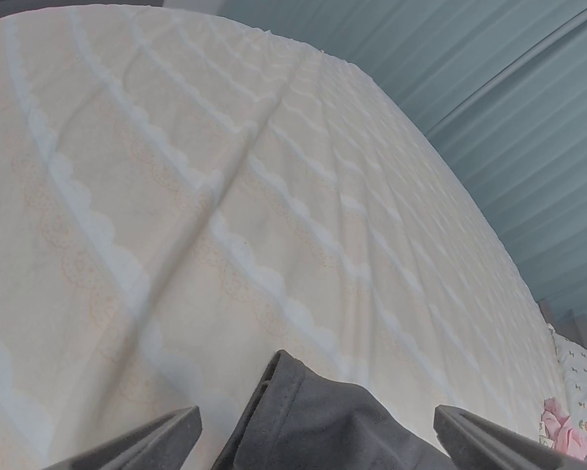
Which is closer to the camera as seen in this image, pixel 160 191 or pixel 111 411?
pixel 111 411

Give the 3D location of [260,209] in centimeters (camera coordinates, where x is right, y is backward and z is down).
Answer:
(-2.5, -19.8, -2.0)

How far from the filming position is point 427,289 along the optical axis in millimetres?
279

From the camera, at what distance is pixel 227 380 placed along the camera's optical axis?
0.114m

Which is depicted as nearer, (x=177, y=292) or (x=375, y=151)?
(x=177, y=292)

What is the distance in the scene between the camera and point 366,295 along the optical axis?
207 millimetres

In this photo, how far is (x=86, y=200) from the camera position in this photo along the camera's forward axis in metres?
0.128

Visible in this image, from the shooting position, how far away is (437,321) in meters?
0.255

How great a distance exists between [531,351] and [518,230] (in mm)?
951

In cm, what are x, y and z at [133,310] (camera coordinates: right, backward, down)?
(-7.8, -10.9, 3.3)

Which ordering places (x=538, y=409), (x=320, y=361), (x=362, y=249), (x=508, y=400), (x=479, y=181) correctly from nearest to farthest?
(x=320, y=361) < (x=362, y=249) < (x=508, y=400) < (x=538, y=409) < (x=479, y=181)

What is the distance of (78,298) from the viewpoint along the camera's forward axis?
0.322ft

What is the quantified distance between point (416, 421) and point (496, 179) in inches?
57.23

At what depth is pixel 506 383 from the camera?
29.2cm

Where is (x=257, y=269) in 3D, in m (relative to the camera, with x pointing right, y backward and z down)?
(-0.024, -0.165, 0.022)

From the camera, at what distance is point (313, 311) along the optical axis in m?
0.168

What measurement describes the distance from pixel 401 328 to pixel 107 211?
244 millimetres

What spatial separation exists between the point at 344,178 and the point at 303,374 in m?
0.237

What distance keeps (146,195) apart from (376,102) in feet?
2.630

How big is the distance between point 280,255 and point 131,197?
105mm

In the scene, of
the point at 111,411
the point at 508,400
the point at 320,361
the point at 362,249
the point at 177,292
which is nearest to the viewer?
the point at 111,411

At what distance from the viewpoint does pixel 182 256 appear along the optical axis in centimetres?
14.0

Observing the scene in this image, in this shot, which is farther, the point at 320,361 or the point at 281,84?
the point at 281,84
